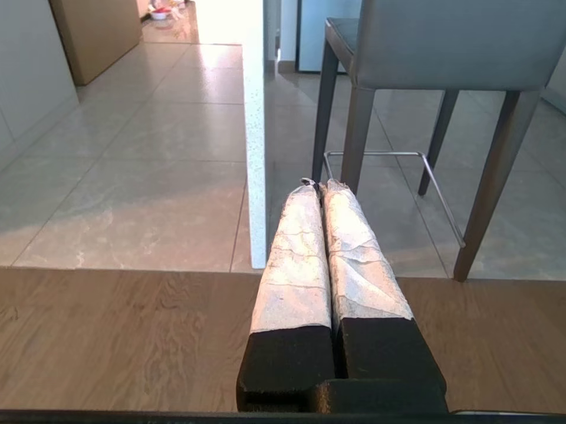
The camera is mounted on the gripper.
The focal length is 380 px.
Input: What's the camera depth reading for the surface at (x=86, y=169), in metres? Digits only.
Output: 1.44
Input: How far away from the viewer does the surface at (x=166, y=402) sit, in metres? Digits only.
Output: 0.76
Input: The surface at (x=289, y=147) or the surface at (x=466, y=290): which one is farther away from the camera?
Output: surface at (x=289, y=147)
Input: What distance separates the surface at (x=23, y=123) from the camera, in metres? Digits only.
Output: 1.52
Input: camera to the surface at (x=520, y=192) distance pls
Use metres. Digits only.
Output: 1.39
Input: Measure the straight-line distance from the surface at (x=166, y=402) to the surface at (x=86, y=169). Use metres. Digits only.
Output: 1.01
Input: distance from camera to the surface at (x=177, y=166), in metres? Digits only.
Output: 1.47
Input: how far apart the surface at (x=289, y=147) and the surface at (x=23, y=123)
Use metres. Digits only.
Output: 1.08
